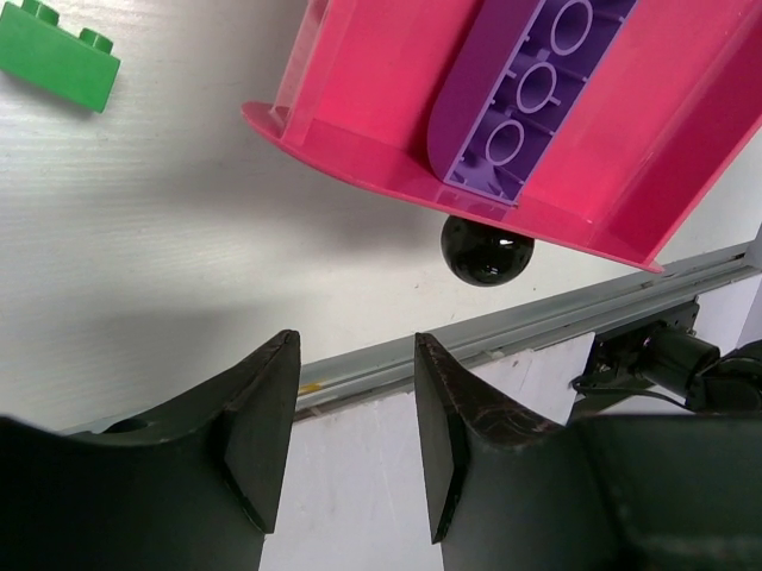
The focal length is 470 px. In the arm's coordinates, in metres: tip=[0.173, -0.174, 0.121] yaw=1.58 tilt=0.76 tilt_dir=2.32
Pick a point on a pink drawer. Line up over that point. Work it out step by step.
Pink drawer: pixel (393, 71)
Where the gripper would land: (237, 252)
Offset right in the picture: about 0.015 m
Offset up in the picture: about 0.079 m
Picture right, in the arm's axes = (cos(yaw), sin(yaw)) = (cos(1.58), sin(1.58)) = (-0.009, 1.000)
Picture up, in the arm's axes = (-sin(yaw), cos(yaw)) = (-1.000, -0.009)
Move = offset right * picture right + offset up * picture up = 0.015 * (-0.009, 1.000) + 0.079 * (-1.000, -0.009) = (-0.079, 0.014) m
Target = tip + move = (0.173, -0.174) + (-0.079, 0.014) = (0.094, -0.160) m
Distance to move = sqrt((-0.079)^2 + 0.014^2) = 0.080 m
Already lined up (within 0.02 m)? 0.080 >= 0.02, so no
